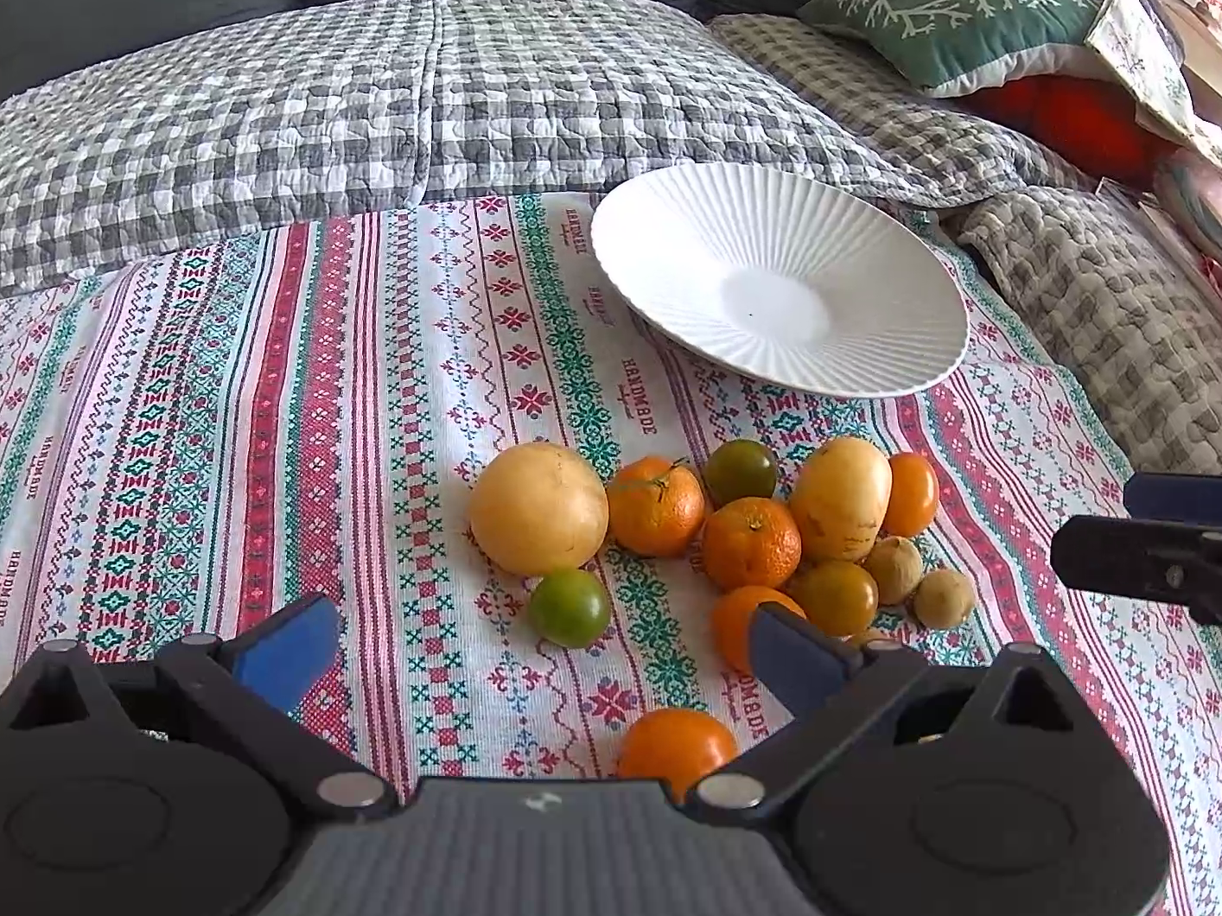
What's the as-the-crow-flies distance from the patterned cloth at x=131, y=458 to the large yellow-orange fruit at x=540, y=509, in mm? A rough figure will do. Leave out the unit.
205
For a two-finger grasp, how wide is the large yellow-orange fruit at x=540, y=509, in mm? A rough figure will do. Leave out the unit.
49
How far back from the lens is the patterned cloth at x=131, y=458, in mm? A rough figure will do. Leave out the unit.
268
